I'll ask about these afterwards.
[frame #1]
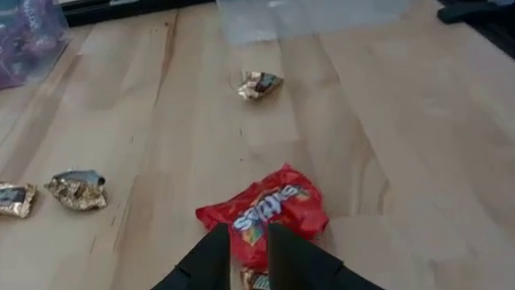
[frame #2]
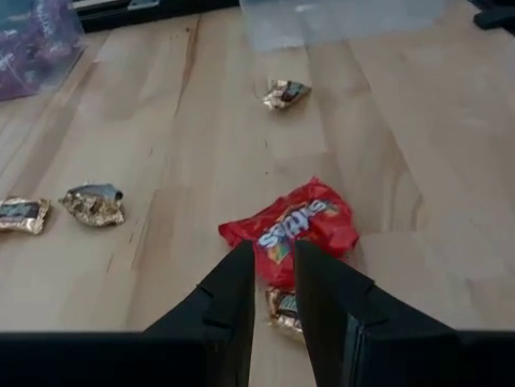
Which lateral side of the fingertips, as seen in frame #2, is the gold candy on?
Left.
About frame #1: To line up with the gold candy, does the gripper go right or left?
Left.
